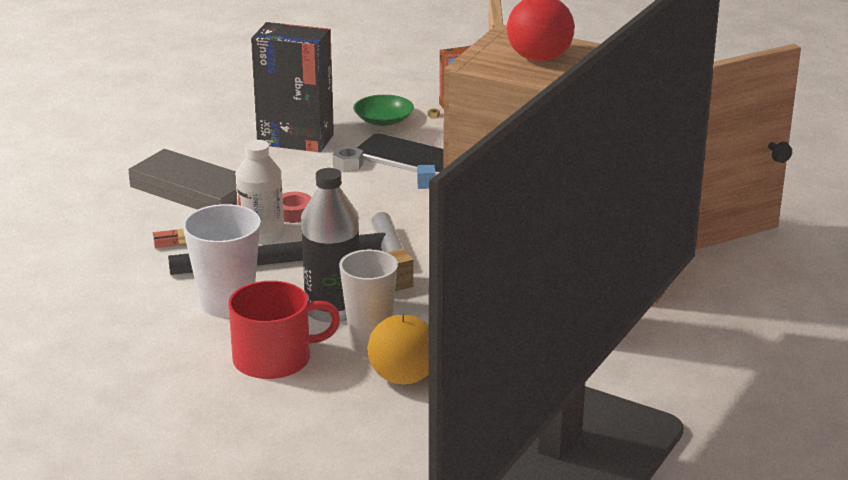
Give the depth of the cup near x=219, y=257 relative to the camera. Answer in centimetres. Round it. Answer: 187cm.
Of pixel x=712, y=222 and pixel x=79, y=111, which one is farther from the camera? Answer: Pixel x=79, y=111.
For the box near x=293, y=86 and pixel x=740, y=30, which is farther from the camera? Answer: Pixel x=740, y=30.
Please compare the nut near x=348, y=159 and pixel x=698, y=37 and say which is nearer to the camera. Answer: Pixel x=698, y=37.
